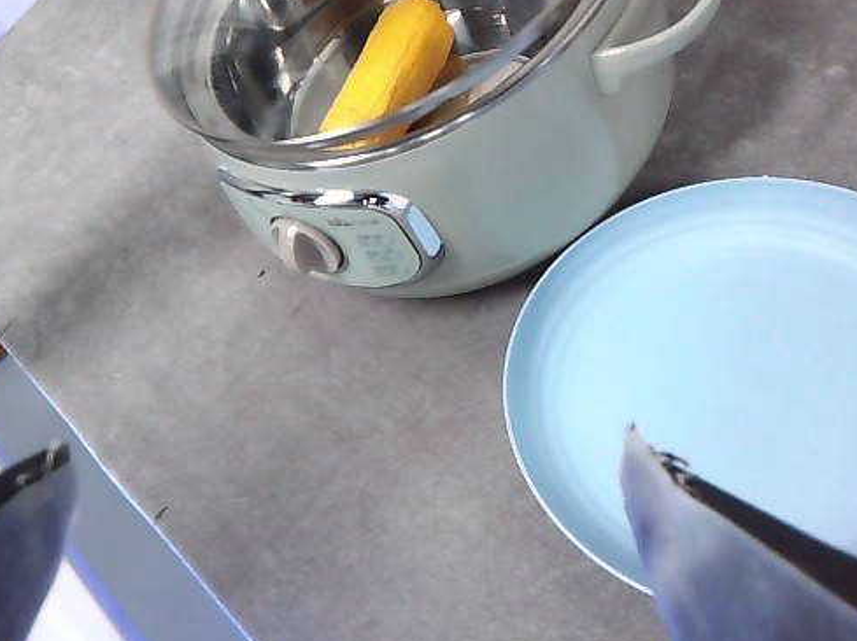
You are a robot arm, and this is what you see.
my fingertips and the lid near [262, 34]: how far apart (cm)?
37.5cm from the fingertips.
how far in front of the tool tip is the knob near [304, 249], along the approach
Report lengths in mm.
Still 248mm.
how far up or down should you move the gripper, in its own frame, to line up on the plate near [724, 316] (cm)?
The up/down offset of the plate near [724, 316] from the tool axis, in the gripper frame, is 6.2cm down.
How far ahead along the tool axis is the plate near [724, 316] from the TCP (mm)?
Approximately 226mm.
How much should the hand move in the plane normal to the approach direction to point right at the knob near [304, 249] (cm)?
In the gripper's frame, pointing the fingers straight at the knob near [304, 249] calls for a shift of 2.4cm left and 3.6cm down.
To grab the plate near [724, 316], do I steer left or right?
Right, that's it.
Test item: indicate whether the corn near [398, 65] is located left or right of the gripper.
Going by the photo, right.
